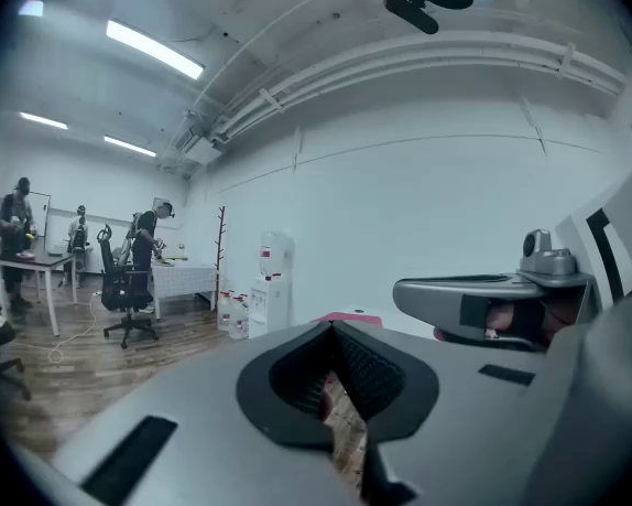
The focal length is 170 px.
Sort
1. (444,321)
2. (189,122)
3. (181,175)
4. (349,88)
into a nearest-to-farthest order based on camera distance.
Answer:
(444,321) < (349,88) < (189,122) < (181,175)

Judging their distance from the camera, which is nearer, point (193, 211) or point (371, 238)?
point (371, 238)

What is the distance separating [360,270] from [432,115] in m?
1.555

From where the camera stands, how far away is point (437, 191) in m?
1.010

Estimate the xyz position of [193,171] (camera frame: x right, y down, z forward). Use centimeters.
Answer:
(-317.8, -202.6, 344.1)

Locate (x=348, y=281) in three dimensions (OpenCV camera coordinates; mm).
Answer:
(267, 240, 1352)

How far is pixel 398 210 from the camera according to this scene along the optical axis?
1.170 m

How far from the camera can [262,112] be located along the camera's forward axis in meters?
1.513

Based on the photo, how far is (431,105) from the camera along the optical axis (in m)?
0.990

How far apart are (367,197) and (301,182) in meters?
0.774

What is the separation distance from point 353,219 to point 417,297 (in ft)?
4.318

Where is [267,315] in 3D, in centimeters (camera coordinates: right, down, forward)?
(-44.3, 56.9, 143.9)

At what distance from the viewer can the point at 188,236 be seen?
3.332m

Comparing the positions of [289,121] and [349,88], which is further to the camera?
[289,121]

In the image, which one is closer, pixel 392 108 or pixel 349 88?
pixel 392 108

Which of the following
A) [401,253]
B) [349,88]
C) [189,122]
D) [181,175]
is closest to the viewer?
[401,253]

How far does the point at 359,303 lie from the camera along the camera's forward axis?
128.8 centimetres

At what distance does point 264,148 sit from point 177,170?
9.438ft

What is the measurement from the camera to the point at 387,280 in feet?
3.898

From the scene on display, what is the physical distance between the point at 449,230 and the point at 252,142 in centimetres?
296.0

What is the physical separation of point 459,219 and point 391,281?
679 millimetres

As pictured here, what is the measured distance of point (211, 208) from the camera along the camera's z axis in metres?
2.787

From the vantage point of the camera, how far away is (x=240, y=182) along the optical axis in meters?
2.334
